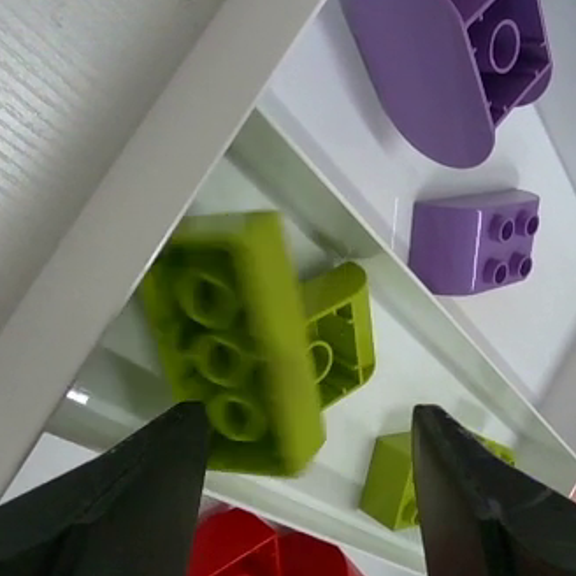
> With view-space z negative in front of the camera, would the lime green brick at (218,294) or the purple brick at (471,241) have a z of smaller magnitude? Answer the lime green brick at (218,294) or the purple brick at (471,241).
the lime green brick
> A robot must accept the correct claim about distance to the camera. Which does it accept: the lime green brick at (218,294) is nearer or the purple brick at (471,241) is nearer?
the lime green brick is nearer
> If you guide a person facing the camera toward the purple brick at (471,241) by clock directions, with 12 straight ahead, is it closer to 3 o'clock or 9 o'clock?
9 o'clock
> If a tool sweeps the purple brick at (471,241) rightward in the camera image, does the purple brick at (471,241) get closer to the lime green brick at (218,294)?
no
